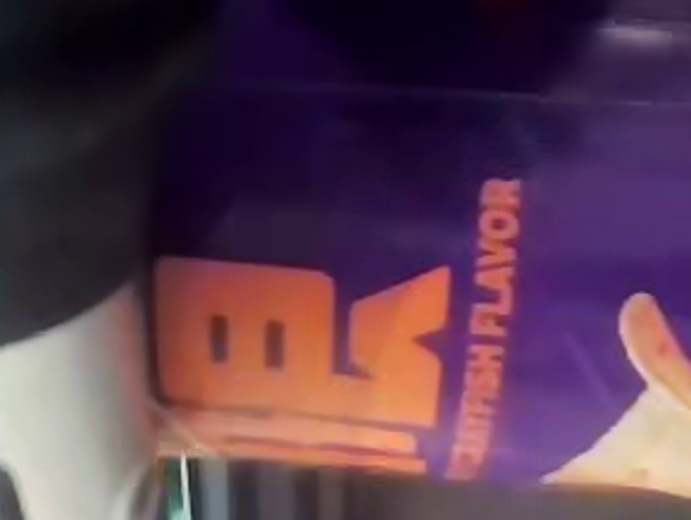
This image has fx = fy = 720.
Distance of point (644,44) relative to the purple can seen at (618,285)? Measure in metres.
0.024 metres.
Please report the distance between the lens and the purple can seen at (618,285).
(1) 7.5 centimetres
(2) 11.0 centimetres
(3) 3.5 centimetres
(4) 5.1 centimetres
(1) 7.5 centimetres
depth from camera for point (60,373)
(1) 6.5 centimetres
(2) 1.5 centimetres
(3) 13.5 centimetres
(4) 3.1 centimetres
(1) 6.5 centimetres
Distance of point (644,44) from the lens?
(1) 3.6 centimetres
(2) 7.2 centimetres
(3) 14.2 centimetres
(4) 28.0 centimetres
(2) 7.2 centimetres
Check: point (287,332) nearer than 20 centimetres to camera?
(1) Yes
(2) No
(1) Yes
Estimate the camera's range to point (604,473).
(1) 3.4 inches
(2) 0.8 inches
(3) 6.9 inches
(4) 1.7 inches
(1) 3.4 inches
